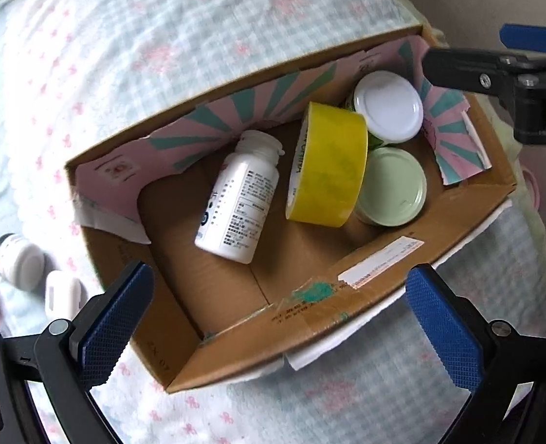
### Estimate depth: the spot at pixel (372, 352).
26.7 cm

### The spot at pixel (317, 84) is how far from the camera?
21.6 cm

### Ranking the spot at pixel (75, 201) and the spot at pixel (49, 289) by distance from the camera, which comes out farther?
the spot at pixel (49, 289)

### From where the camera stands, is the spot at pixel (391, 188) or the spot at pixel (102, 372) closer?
the spot at pixel (102, 372)

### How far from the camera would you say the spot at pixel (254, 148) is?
23.8 cm

